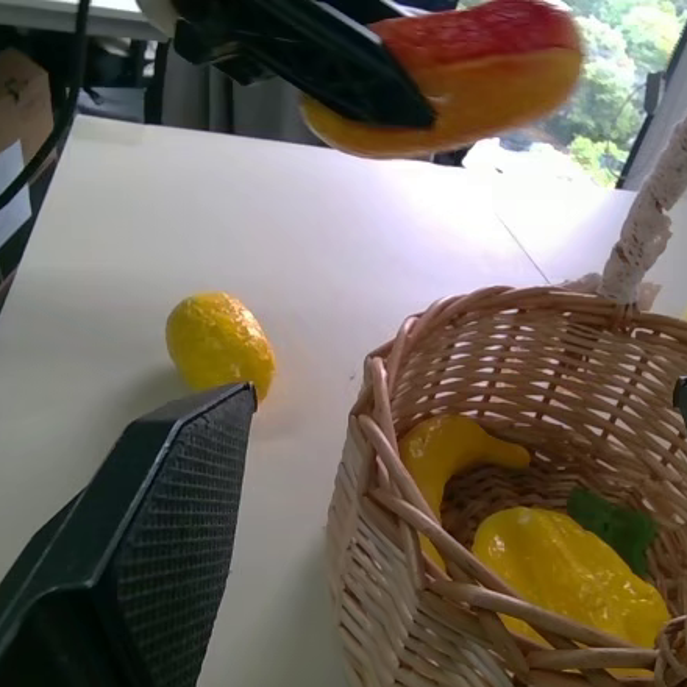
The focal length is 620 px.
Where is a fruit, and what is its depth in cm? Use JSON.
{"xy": [217, 342], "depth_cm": 30.0}
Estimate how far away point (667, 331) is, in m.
0.28
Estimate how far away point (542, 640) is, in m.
0.15
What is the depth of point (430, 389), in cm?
27.9
